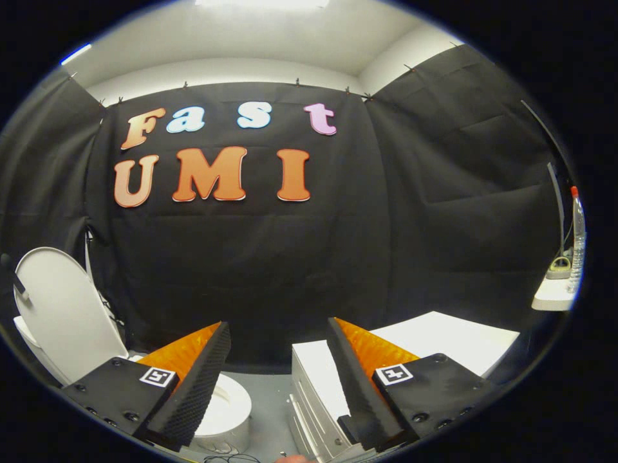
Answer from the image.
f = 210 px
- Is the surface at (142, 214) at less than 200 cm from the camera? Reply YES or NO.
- YES.
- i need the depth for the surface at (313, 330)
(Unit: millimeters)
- The depth is 1096 mm.
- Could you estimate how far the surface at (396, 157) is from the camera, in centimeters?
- 111.9 cm or so.
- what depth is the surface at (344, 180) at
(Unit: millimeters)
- Roughly 1133 mm from the viewpoint.
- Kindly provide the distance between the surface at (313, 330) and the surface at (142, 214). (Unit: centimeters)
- approx 127.7 cm
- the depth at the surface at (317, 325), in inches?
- Its depth is about 43.3 in.
